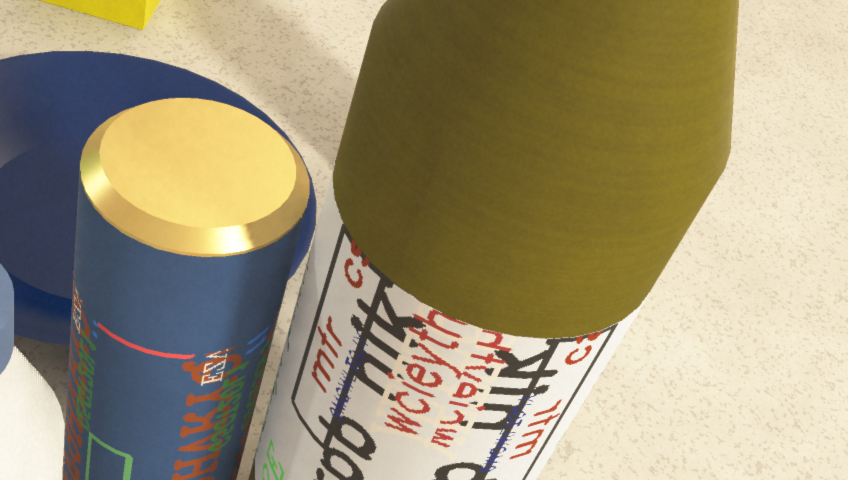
Camera-to-spot at pixel (527, 329) range?
=> 208 millimetres
Which object has the greater depth, the spot at pixel (615, 260) or the can at (176, 288)?
=> The can at (176, 288)
Less than 200 millimetres from the camera: is that where the spot at pixel (55, 272) is? Return a boolean.
=> False
Give an estimate of the distance between the spot at pixel (527, 329) and the can at (176, 288).
=> 82 millimetres
Depth reading at the spot at pixel (191, 364)?
=> 257 millimetres
From the camera, how far is the spot at pixel (212, 461)?
=> 295 millimetres
The spot at pixel (166, 455) and the spot at pixel (75, 460): distance?
=> 35 millimetres
How long would a straight line from the spot at pixel (615, 260) to the spot at pixel (191, 364) be?
=> 113 millimetres
